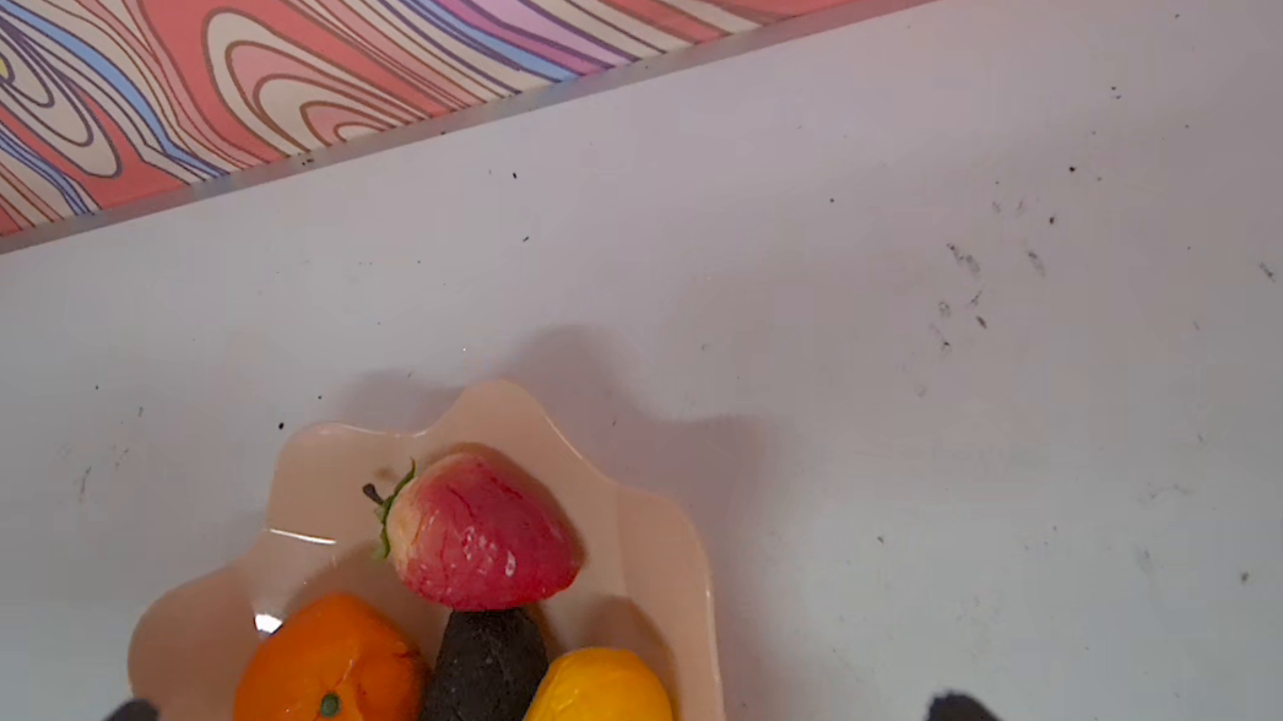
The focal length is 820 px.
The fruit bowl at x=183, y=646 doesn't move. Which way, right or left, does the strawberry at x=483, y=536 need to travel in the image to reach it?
Left
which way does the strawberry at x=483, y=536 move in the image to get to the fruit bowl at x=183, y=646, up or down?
Down
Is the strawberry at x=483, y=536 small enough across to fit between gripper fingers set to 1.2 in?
No
